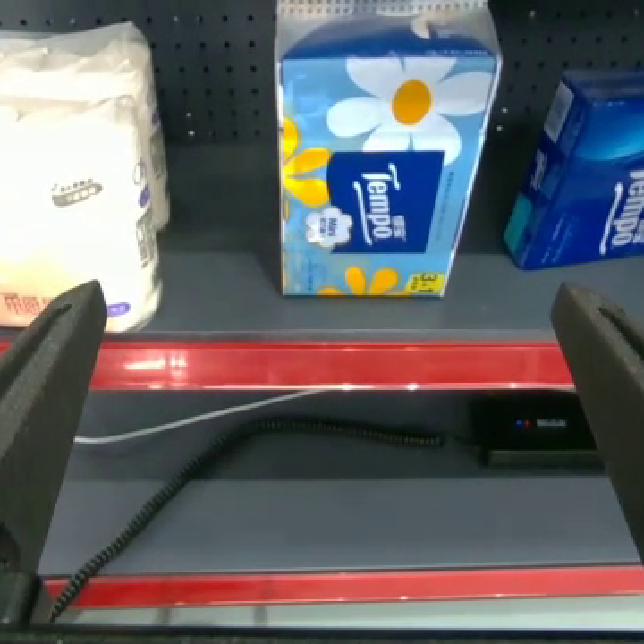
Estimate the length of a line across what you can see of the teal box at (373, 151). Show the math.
Actual span: about 13.1 cm
Opposite edges: (279, 153), (479, 149)
Span in pixels = sqrt((479 - 279)^2 + (153 - 149)^2) = 200 px
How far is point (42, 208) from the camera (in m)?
0.385
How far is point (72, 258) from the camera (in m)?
0.411
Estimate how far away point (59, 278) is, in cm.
42.2
